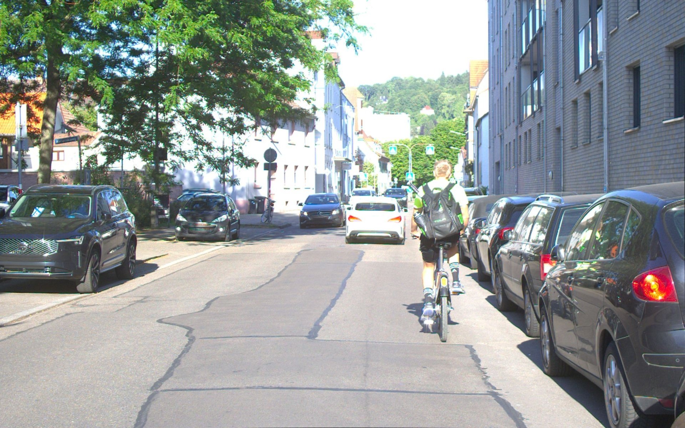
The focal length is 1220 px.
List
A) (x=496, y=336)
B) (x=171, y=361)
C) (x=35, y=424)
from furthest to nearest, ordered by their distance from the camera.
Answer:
(x=496, y=336) > (x=171, y=361) > (x=35, y=424)

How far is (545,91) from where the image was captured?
45211 millimetres

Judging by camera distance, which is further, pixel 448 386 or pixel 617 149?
pixel 617 149

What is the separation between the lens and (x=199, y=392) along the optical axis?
9.17 m

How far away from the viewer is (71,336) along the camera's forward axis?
44.0 feet

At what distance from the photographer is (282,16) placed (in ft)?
102

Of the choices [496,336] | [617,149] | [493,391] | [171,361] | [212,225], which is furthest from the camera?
[212,225]

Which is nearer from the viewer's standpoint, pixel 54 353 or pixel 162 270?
pixel 54 353

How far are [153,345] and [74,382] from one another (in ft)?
8.32

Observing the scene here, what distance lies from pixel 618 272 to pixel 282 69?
26.6 meters

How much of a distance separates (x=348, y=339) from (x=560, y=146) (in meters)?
27.7

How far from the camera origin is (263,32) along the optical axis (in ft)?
95.1

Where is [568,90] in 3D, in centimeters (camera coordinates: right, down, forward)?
(704, -364, 3764)

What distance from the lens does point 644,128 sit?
24048 mm

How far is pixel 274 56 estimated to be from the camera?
33.1 meters

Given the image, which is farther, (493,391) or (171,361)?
(171,361)

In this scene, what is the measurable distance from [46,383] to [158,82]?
104 ft

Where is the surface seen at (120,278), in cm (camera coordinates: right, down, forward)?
(-424, 131, 2354)

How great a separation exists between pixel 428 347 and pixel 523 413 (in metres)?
3.43

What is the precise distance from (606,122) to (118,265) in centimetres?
1258

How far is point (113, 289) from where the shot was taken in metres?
21.1

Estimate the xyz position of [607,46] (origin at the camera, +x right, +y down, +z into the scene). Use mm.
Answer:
(6001, -3656, 27502)

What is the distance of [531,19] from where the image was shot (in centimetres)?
5323
